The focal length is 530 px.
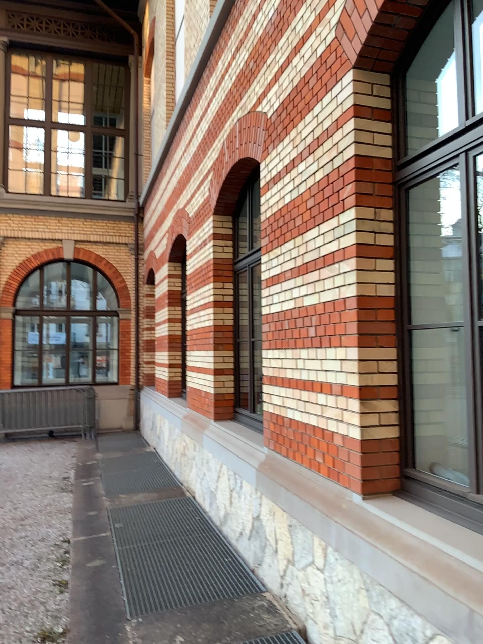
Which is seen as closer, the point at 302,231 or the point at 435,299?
the point at 435,299

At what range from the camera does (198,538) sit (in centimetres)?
471

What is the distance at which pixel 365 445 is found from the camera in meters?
2.85

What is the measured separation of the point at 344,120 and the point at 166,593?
3.33m

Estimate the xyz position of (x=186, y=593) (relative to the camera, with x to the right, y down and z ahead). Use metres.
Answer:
(-0.38, 1.94, 3.72)

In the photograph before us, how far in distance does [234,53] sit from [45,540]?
15.8 ft

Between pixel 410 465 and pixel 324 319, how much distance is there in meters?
0.96

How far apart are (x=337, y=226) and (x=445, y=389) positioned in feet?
3.72

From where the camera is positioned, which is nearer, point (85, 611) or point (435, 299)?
point (435, 299)

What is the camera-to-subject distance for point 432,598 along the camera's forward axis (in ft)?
6.83

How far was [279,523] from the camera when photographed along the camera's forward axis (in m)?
3.65

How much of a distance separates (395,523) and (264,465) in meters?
1.75

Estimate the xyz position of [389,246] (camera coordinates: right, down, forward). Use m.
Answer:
(0.83, -0.38, 2.96)

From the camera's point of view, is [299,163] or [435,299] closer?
[435,299]

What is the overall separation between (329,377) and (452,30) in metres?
1.91

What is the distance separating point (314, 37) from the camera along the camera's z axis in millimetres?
3453

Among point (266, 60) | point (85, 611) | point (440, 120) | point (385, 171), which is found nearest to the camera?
point (440, 120)

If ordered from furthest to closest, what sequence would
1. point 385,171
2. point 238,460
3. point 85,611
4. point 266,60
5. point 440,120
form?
point 238,460, point 266,60, point 85,611, point 385,171, point 440,120

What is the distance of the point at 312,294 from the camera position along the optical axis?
3.45 m

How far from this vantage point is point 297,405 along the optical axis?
3.67 metres

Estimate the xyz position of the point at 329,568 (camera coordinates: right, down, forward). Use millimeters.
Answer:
(485, 1382, 2906)

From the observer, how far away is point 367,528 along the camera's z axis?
2629 millimetres

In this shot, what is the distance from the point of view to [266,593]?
12.1 feet
